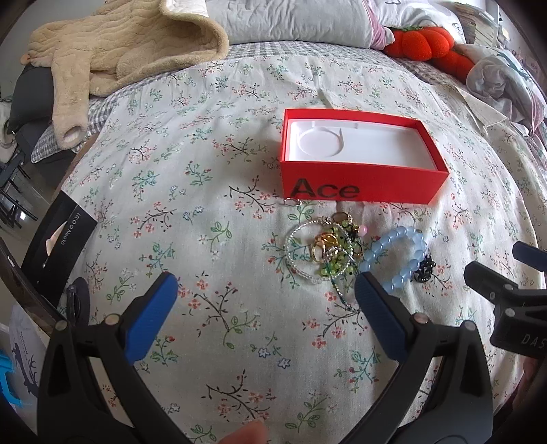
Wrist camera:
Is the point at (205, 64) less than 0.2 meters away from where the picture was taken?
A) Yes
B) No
B
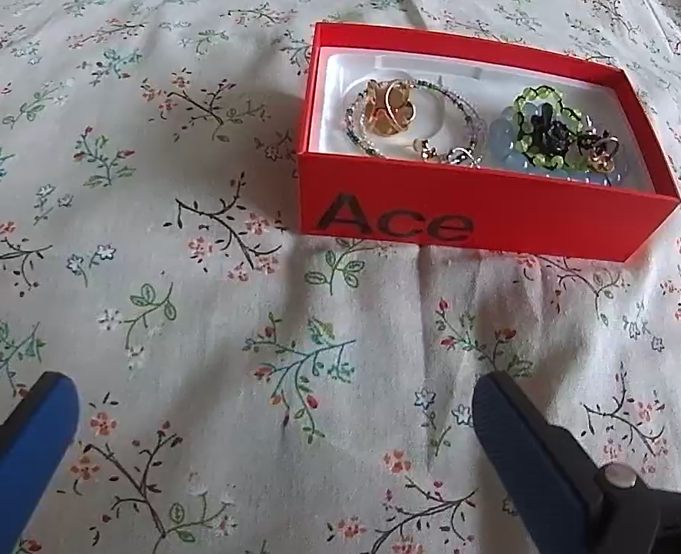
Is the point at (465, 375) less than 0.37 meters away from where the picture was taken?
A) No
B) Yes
B
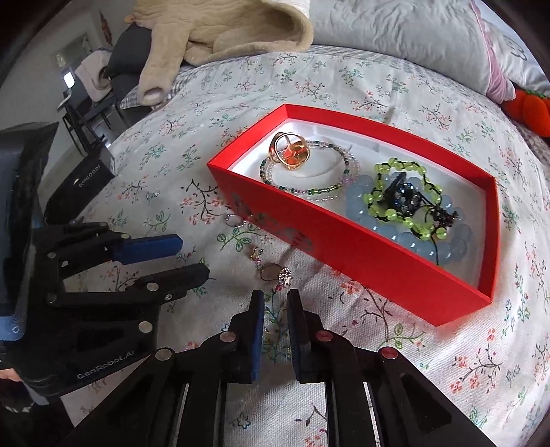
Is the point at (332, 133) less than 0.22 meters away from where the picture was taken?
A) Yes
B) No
A
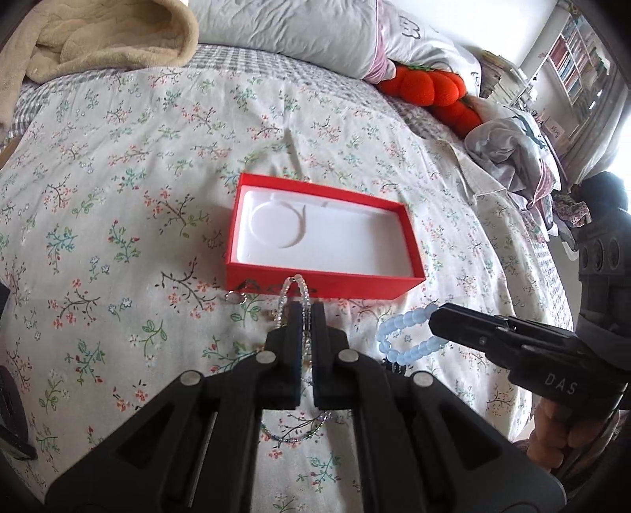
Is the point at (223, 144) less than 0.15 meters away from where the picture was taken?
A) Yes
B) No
B
